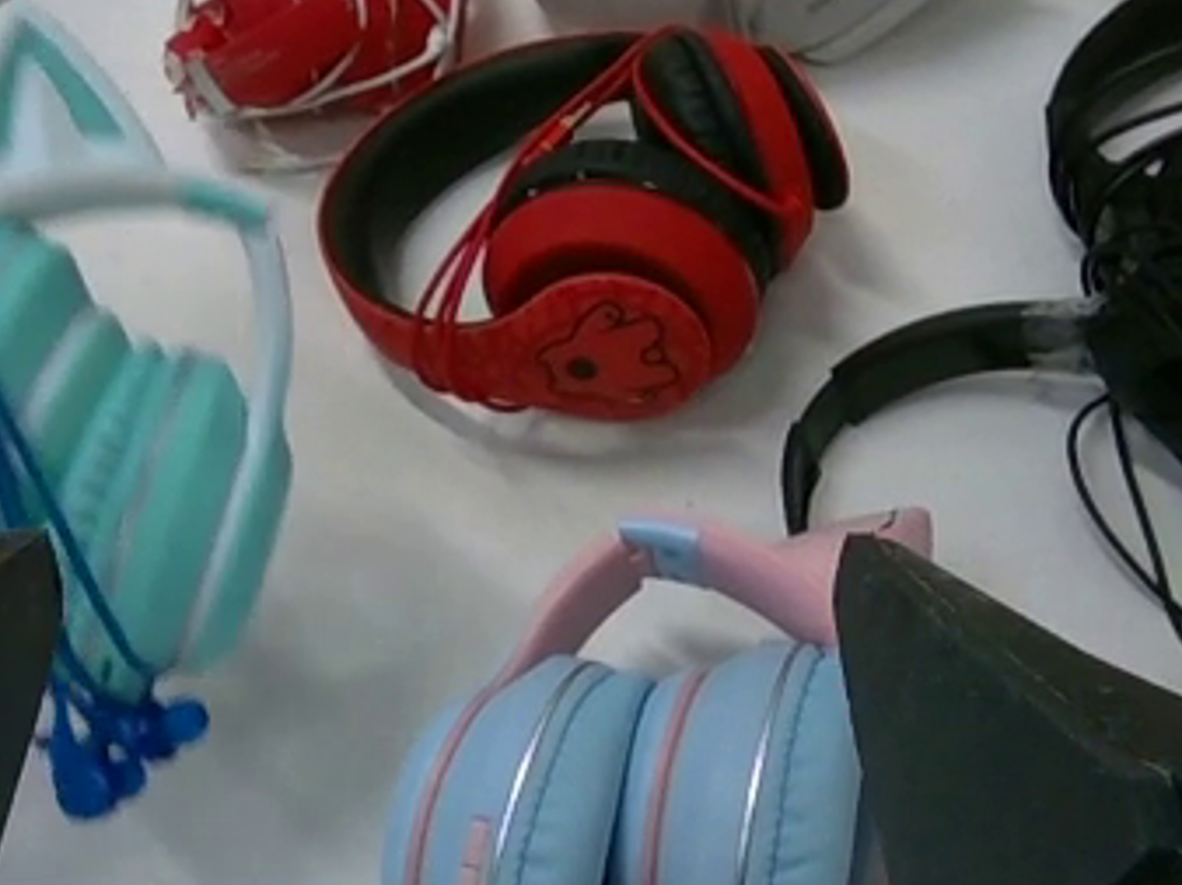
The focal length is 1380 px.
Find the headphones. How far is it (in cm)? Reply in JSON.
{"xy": [627, 253], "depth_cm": 39.8}
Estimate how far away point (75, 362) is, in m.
0.32
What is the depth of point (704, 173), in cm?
41.3
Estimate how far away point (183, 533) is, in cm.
32.3
